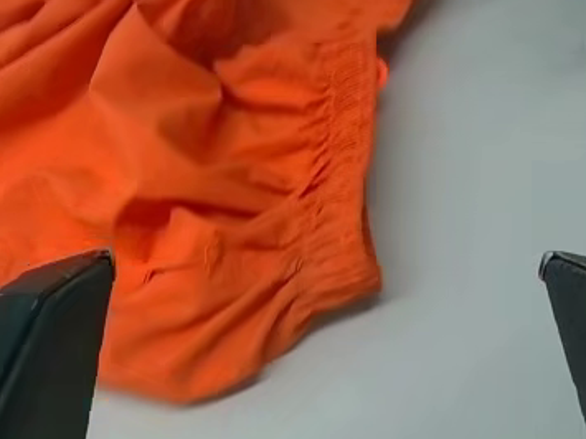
Relative to point (446, 297), point (469, 15) is further back by 97mm.
Measured from the camera, the shorts at (169, 122) is 249mm away.
In this image, the depth of point (222, 423) is roughly 213mm.
Along the camera's viewing axis, point (380, 70) is 275mm out.
Point (23, 139) lies at roughly 288mm from the camera.
